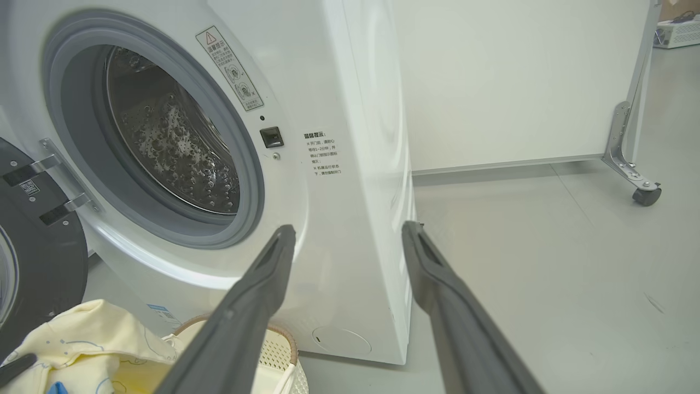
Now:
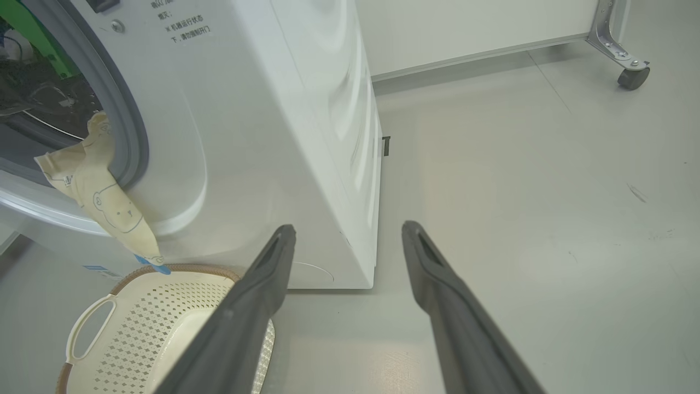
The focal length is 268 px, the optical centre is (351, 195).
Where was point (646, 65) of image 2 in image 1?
[657, 187]
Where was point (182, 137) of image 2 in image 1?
[288, 221]
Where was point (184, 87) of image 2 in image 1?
[310, 196]
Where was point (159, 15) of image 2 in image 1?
[313, 161]
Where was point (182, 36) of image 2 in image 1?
[322, 172]
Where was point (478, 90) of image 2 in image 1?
[504, 192]
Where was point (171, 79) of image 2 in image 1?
[302, 190]
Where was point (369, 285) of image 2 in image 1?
[403, 362]
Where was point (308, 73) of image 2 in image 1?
[382, 189]
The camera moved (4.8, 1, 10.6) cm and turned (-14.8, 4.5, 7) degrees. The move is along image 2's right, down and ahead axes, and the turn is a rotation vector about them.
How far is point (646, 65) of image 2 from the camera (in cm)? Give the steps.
Match in image 1: (657, 187)
Lens distortion: too large to triangulate
Depth ~ 58.0 cm
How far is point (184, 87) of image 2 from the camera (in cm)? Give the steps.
Match in image 1: (310, 196)
Lens distortion: small
With the camera's turn undone = (310, 196) rotated by (14.8, -4.5, -7) degrees = (283, 132)
Disparity in x = 283 - 184 = 99 px
Pixels from centre = 283 - 351 = -68 px
Depth = (focal length * move right - pixels from centre * move ahead) / disparity = (268 * 4.8 - (-68) * 10.6) / 99 = (1286.4 - (-720.8)) / 99 = 2007.2 / 99 = 20.3 cm
